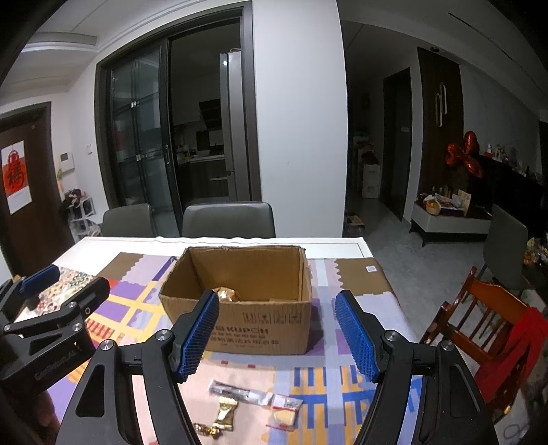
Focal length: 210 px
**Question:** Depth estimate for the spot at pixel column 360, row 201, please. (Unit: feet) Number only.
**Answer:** 11

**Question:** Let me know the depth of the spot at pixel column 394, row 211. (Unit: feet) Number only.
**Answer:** 9

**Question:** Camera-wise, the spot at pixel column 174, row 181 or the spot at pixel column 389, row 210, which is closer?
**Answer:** spot at pixel column 174, row 181

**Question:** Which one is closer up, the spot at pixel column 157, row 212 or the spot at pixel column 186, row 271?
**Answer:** spot at pixel column 186, row 271

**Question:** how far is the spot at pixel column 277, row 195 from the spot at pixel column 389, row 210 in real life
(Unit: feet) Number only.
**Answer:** 7

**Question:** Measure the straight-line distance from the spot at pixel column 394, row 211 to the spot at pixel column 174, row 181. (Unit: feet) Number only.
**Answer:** 9

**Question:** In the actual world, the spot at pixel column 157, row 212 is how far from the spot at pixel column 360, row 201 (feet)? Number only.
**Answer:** 10

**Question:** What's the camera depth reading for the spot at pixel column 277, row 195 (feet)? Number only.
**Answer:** 5

